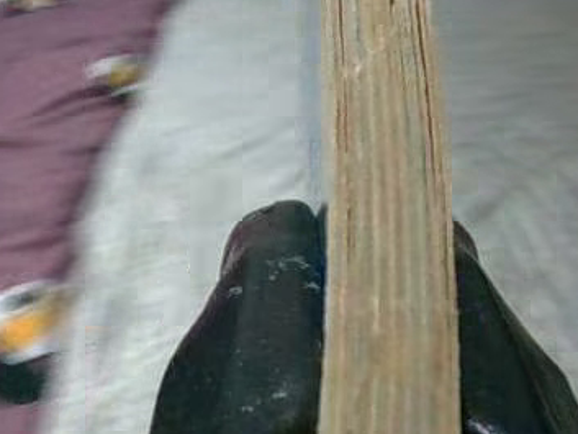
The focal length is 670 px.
### Report the point-to-point distance between the book near (379, 131) and the surface at (328, 334). Report lengths in cm. Digits only.
2.2

### Report the point-to-point distance between the surface at (61, 357) and the surface at (377, 187). Report lengths in cm. Digits only.
52.9

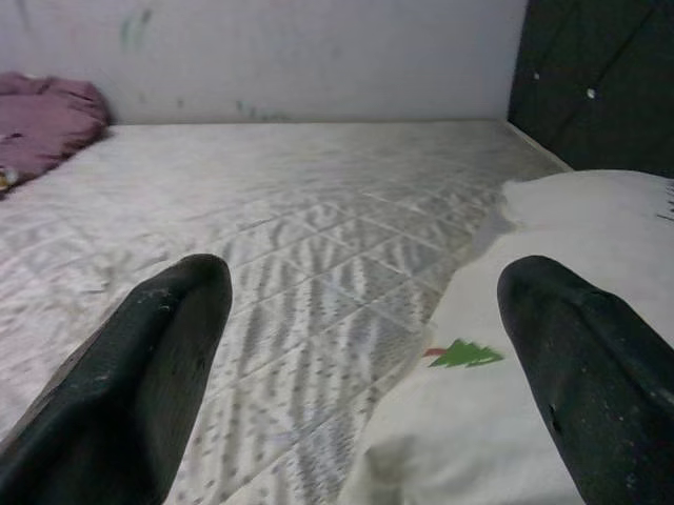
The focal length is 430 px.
### Report the point-to-point distance between the surface at (391, 299) and the surface at (429, 386). Report lengths in cm. Digits only.
27.8

### Report the point-to-point distance between the surface at (248, 364) and the surface at (479, 427). Report lengths in cm. Digits only.
27.7

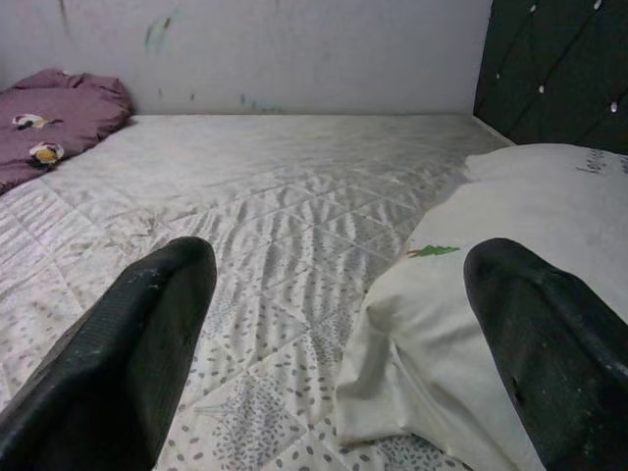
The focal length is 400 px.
### Report the point-to-point distance between the surface at (455, 430) and the surface at (385, 444). Report lengths in cm. Digits only.
6.5

### Report the point-to-point distance between the surface at (74, 147) and the surface at (299, 441). Report lengths in cm. Digits only.
103.3

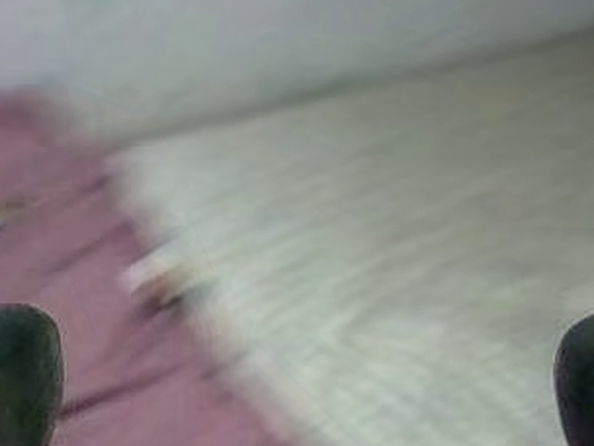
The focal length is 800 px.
### Report the point-to-point distance between the surface at (51, 276) and the surface at (514, 180). Report lengths in cm. Digits only.
56.8

### Report the point-to-point distance between the surface at (381, 329) and the surface at (385, 270). Report lengths in cm. Digits only.
10.9

